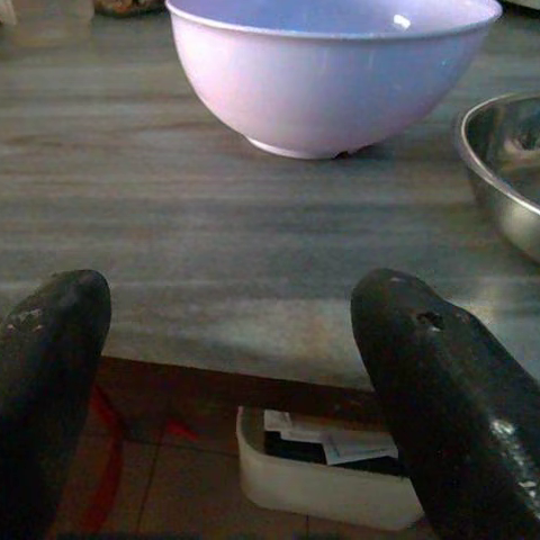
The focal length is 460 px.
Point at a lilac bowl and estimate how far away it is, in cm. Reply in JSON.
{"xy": [324, 68], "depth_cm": 15.9}
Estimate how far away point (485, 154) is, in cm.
19.1
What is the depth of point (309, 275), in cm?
15.5
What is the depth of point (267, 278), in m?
0.154
